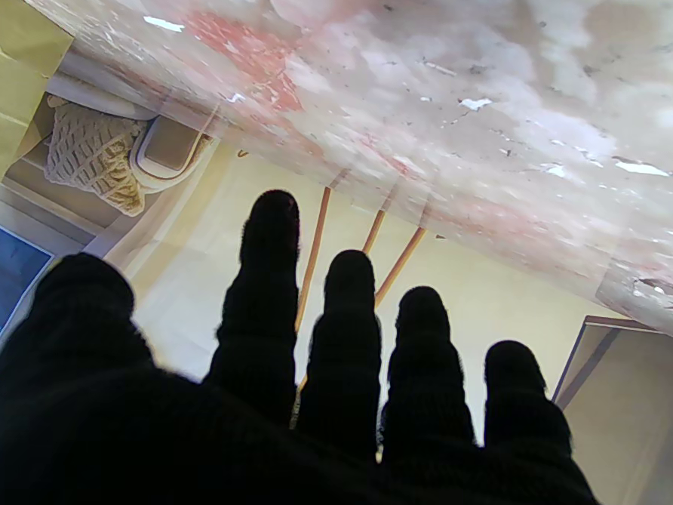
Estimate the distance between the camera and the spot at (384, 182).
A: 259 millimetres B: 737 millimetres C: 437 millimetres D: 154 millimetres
C
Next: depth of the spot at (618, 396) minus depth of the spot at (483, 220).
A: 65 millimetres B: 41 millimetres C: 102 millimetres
C
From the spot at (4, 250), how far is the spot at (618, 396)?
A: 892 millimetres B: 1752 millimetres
A
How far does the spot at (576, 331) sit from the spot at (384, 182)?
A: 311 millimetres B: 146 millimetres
A
